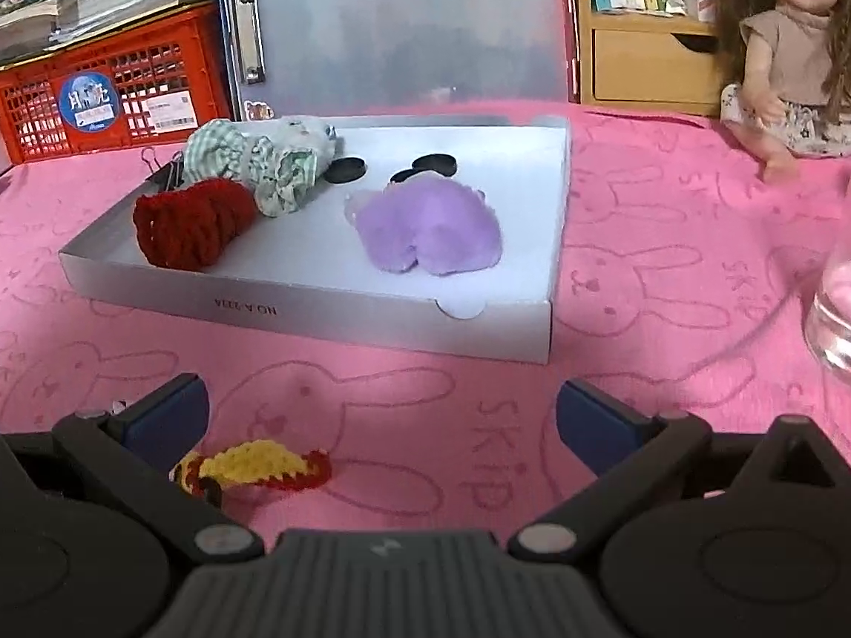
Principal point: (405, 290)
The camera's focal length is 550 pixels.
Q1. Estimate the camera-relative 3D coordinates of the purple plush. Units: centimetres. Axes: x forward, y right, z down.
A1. (28.8, 2.3, -1.4)

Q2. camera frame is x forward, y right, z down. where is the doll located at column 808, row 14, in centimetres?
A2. (32.3, 34.2, -19.1)

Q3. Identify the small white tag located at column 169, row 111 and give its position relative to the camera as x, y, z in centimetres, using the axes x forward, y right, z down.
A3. (56.6, -24.2, -15.1)

